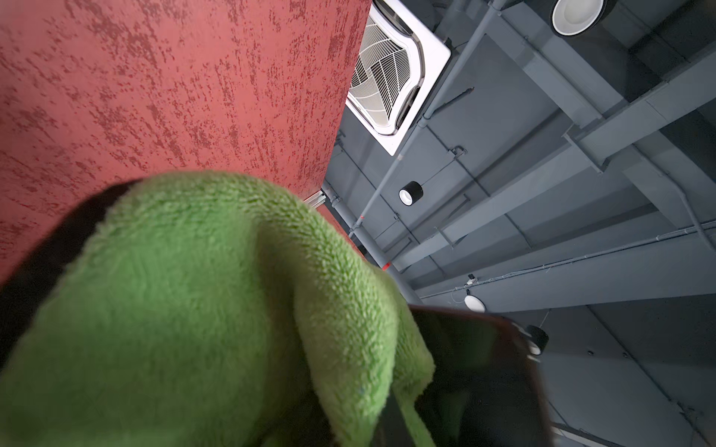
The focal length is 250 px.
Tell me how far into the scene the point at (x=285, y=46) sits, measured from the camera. I'd say 333 millimeters.
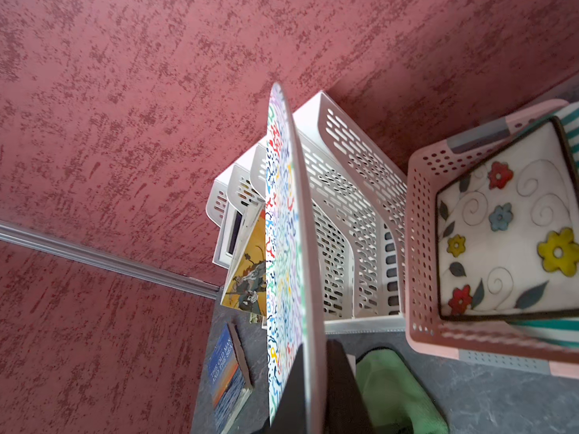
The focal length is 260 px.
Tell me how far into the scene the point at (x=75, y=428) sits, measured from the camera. I'd say 714 millimeters.
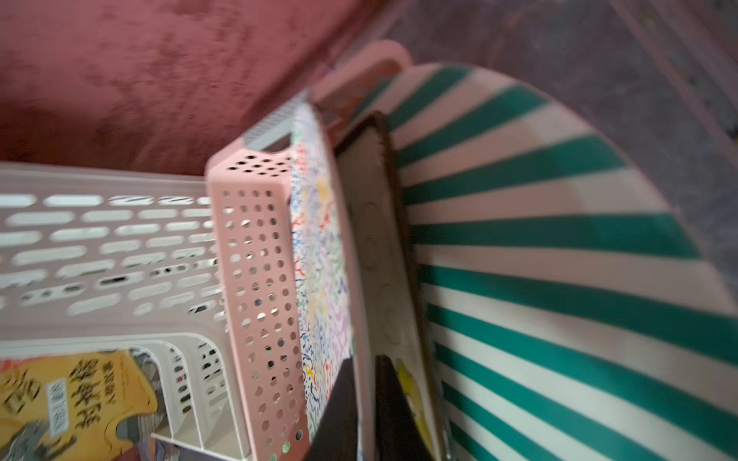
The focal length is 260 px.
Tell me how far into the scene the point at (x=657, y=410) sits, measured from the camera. I'd say 66 millimeters.
